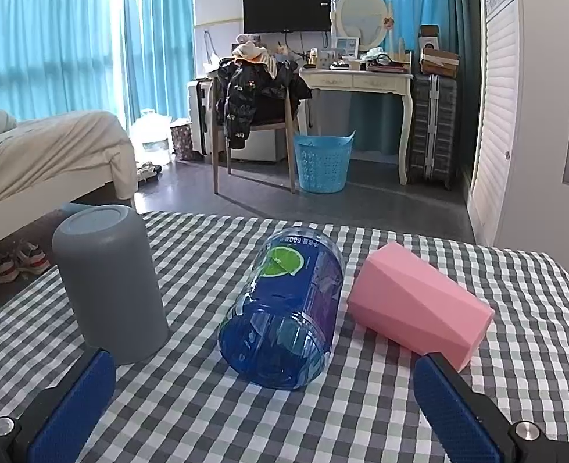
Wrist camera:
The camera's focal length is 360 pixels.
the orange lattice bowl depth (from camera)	Can't see any orange lattice bowl
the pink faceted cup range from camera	221 mm
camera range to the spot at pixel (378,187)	2163 mm
